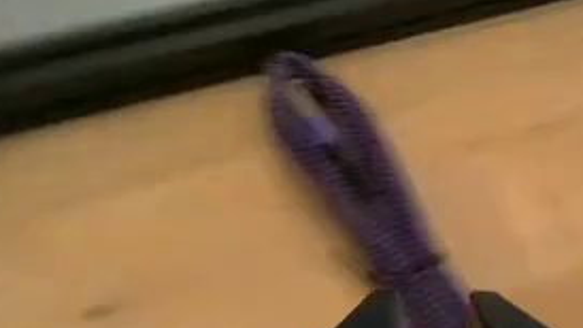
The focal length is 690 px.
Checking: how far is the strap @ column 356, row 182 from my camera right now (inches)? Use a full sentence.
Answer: The range from the camera to the strap @ column 356, row 182 is 8.3 inches.
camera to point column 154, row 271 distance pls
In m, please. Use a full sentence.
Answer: From where the picture was taken, point column 154, row 271 is about 0.201 metres away.
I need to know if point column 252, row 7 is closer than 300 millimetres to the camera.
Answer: Yes
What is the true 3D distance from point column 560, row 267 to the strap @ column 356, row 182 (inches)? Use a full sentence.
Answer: Going straight from point column 560, row 267 to the strap @ column 356, row 182 covers 2.6 inches.
